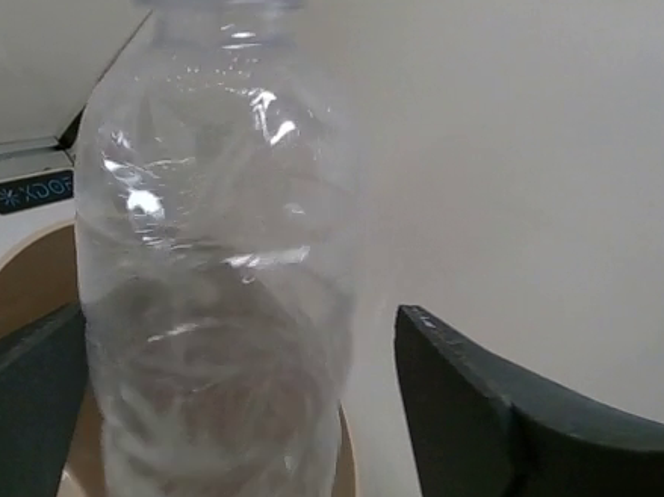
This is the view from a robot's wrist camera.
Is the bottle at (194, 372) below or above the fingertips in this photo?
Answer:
below
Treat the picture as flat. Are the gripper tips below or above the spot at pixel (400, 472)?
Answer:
above
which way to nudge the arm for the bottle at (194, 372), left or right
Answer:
left
